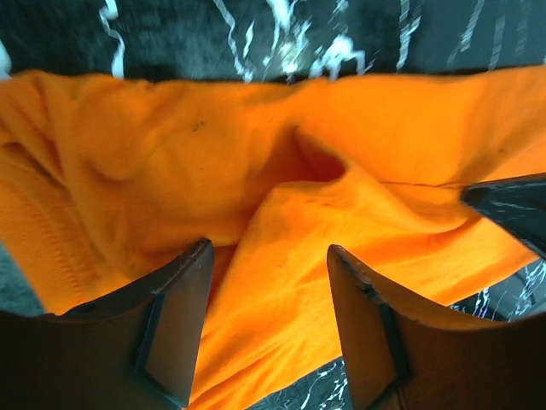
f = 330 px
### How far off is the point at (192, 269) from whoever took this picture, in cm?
roughly 11.0 centimetres

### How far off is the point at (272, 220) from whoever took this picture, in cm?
roughly 15.0 centimetres

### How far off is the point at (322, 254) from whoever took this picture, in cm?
roughly 18.1 centimetres

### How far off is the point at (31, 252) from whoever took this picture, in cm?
roughly 12.1 centimetres

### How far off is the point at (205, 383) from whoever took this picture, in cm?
roughly 18.4 centimetres

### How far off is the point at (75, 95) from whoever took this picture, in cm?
roughly 10.4 centimetres

